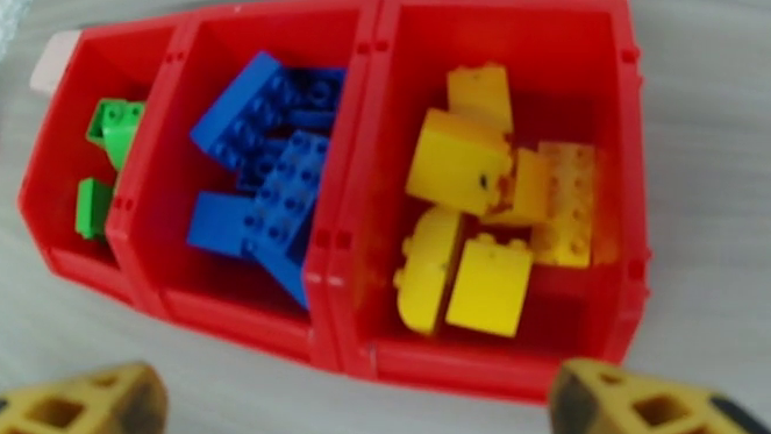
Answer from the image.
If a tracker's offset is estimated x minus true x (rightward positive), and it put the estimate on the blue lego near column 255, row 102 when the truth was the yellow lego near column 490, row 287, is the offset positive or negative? negative
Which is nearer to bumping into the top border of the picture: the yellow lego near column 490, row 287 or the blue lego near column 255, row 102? the blue lego
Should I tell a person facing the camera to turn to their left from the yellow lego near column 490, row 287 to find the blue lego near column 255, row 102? no
